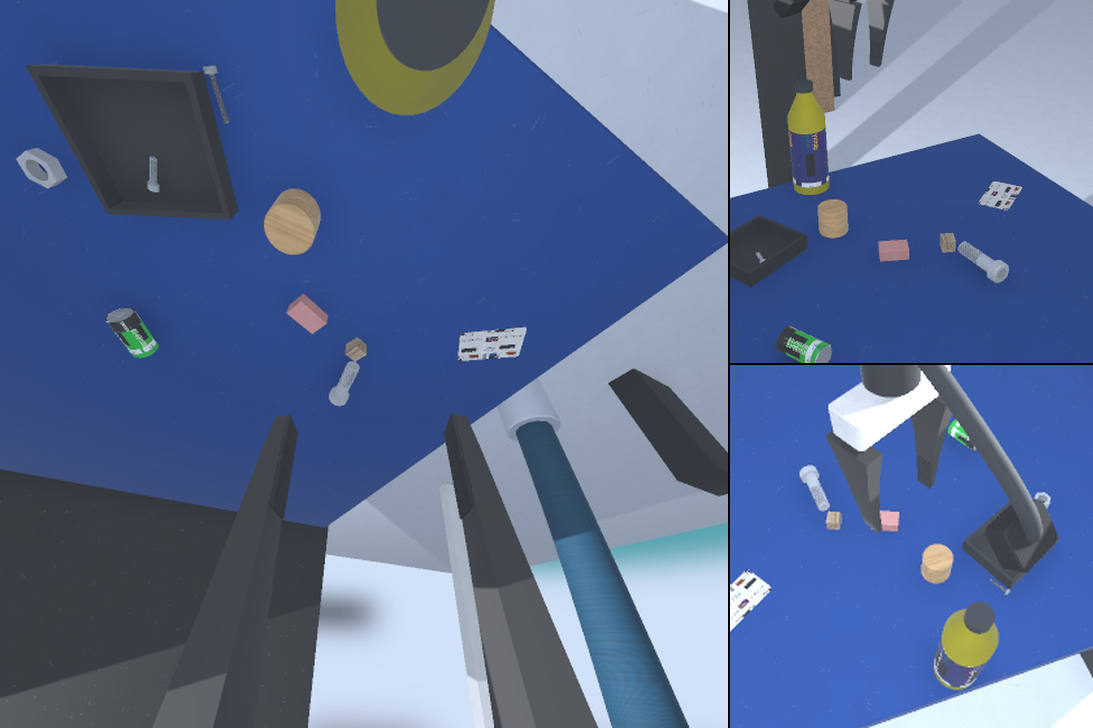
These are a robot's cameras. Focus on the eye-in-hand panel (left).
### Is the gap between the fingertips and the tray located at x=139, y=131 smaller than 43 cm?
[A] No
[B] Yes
[B]

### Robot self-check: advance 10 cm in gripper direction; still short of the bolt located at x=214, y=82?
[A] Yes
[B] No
[A]

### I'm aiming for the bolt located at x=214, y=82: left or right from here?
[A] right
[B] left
[B]

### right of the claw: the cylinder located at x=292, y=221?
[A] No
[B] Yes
[A]

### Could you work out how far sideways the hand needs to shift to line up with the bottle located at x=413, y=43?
Right by 1.1 cm

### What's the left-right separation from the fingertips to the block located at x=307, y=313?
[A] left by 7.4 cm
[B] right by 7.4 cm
[A]

